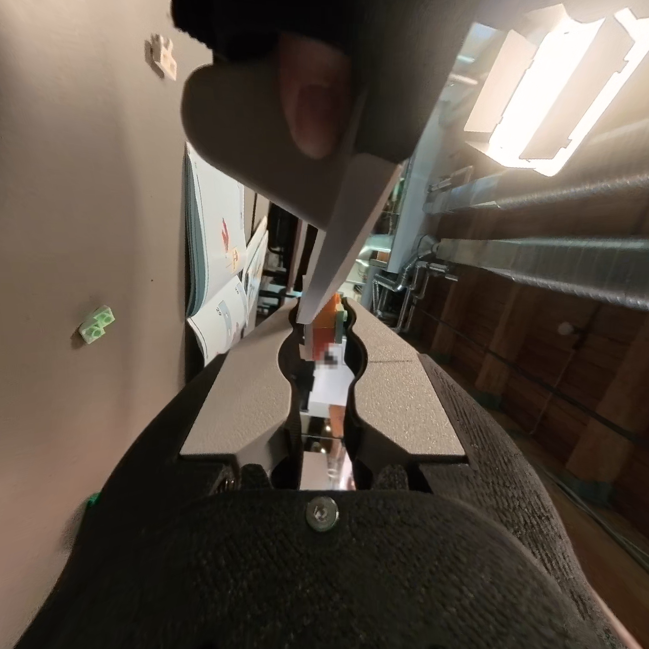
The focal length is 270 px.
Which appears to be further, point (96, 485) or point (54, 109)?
point (96, 485)

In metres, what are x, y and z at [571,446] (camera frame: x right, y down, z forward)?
(2.277, 1.120, 2.511)

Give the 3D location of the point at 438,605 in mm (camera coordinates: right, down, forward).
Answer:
(17, 41, 40)

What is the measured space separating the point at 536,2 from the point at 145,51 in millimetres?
749

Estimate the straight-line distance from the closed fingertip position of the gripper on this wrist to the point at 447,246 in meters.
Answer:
4.424

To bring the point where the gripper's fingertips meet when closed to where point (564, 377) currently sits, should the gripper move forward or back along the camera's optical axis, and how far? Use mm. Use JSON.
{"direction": "forward", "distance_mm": 2531}

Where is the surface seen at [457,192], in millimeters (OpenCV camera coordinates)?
(1867, -1852, 3812)

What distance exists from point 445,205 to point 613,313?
255.0cm

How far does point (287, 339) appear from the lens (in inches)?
4.02

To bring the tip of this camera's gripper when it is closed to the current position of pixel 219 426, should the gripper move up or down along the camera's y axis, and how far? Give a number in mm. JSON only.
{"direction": "down", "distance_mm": 40}

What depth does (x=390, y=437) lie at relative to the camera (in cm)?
6.7

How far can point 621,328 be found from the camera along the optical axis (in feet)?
7.526

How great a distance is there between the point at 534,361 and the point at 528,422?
66.1 cm

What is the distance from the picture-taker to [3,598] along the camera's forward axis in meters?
0.099

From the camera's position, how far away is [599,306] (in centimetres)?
247.6

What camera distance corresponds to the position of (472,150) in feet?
13.671

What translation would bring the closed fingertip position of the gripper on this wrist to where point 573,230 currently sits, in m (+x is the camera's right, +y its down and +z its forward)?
(2.588, -0.964, 2.674)

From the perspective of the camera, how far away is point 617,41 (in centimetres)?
39.1

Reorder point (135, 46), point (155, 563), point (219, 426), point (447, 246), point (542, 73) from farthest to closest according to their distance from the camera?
point (447, 246), point (542, 73), point (135, 46), point (219, 426), point (155, 563)

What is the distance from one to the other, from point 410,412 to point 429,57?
8.3 centimetres

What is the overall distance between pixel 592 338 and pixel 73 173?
3.503m

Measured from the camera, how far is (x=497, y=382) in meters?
3.345

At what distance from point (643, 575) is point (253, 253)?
288.3 cm

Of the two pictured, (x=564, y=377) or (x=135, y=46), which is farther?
(x=564, y=377)

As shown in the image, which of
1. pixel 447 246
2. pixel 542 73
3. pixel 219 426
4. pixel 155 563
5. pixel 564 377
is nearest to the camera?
pixel 155 563

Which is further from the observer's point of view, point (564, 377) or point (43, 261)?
point (564, 377)

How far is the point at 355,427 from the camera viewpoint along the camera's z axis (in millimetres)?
72
